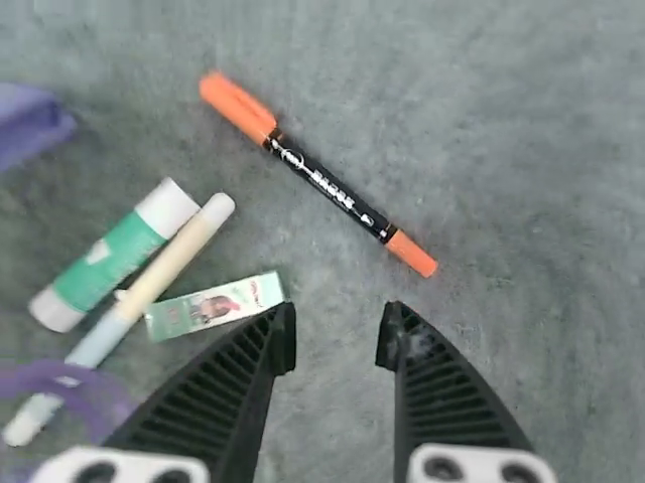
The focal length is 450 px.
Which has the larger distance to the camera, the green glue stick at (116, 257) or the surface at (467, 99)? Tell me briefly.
The surface at (467, 99) is the more distant one.
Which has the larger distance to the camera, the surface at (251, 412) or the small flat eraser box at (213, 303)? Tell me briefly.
The small flat eraser box at (213, 303) is the more distant one.
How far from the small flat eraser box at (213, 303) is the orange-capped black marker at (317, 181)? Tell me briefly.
0.073 metres
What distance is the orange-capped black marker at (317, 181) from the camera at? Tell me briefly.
The depth is 0.213 metres.
